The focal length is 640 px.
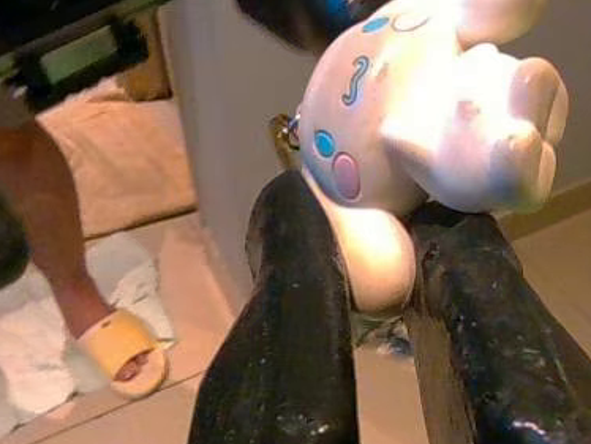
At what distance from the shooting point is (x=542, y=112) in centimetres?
7.7

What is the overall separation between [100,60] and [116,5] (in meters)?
0.01

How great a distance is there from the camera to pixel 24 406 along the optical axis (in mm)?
1046

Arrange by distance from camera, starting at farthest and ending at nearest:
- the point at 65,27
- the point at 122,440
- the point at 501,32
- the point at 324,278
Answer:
the point at 122,440, the point at 65,27, the point at 501,32, the point at 324,278

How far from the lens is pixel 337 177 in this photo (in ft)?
0.29

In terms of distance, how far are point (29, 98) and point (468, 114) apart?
11.7cm

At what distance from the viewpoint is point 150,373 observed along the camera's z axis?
1036 millimetres

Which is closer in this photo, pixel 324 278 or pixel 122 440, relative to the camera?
pixel 324 278

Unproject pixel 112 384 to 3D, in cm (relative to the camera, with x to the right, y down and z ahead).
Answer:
(-28.8, 25.5, 103.6)

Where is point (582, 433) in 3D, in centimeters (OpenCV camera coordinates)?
(2.6, 1.9, 5.7)

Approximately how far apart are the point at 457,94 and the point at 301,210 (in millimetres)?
26

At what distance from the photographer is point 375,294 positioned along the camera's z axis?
0.277 ft

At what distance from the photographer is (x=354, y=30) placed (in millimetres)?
96

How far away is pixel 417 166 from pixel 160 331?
1.06 metres

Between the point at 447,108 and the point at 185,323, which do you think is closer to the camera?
the point at 447,108

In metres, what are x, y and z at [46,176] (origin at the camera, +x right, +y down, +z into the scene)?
(-0.350, -0.066, 0.916)

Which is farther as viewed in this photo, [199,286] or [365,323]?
[199,286]

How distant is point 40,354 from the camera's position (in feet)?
3.66

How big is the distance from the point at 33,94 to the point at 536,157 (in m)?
0.12

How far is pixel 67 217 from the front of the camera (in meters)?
0.99

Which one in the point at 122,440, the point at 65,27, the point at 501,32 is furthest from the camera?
the point at 122,440

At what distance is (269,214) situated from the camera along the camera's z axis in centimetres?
8.9

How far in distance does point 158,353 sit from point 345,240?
1019 millimetres
